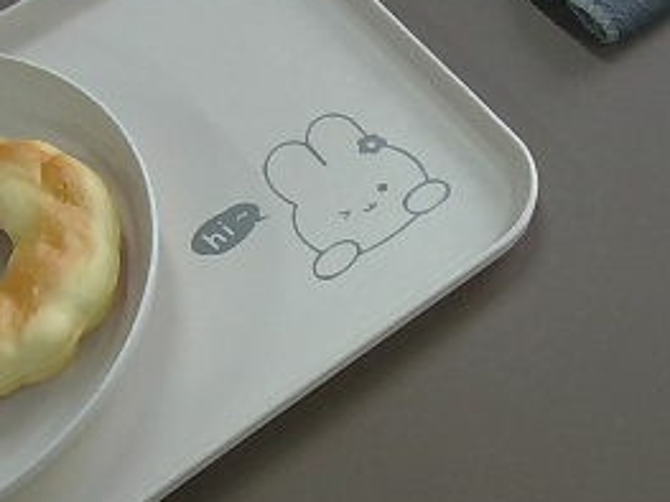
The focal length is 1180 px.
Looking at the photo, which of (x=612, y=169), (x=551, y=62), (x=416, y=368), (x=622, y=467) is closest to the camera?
(x=622, y=467)

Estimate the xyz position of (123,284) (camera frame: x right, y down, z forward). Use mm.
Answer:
(-74, 12, 434)

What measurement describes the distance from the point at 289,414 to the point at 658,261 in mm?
140

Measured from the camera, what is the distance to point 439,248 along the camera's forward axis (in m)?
0.430

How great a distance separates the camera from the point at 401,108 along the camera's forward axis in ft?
1.528

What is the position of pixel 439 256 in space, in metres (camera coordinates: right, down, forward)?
(0.038, 0.002, 0.429)

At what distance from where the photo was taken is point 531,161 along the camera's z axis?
42.9 cm

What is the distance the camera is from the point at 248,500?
15.58 inches

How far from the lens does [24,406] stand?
422 millimetres

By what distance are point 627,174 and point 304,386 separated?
0.143 metres

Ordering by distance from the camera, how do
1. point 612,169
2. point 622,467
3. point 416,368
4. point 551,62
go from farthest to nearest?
point 551,62, point 612,169, point 416,368, point 622,467

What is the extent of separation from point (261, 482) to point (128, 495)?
0.144ft

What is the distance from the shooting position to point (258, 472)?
15.77 inches

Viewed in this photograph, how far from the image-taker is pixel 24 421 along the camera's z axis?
420 millimetres

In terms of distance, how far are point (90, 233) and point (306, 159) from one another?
86mm

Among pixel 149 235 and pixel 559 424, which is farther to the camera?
pixel 149 235

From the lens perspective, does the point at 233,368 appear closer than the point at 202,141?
Yes

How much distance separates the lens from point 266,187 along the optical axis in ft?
1.503

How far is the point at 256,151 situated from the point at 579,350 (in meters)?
0.150

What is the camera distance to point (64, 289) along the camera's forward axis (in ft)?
1.368

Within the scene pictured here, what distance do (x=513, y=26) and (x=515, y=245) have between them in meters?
0.103

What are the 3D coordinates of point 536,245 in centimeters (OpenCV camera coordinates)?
(7.3, -0.2, 42.5)
